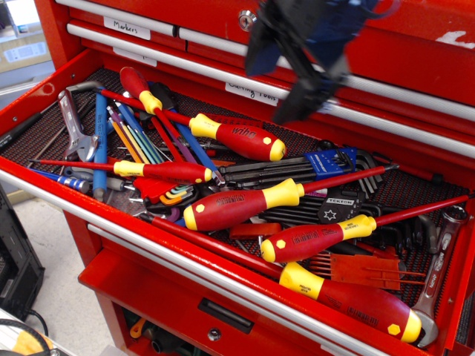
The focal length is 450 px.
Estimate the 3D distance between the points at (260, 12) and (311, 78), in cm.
6.6
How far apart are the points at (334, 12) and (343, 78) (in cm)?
4.0
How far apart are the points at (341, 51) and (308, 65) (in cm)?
2.4
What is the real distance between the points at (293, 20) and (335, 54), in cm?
3.5
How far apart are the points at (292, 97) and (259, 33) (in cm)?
5.6
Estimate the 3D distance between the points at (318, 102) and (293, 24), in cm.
5.3
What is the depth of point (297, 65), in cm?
30.9
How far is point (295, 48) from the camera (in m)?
0.313
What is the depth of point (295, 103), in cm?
30.5
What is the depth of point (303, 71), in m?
0.305
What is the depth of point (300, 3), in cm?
28.3
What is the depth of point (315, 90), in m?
0.293
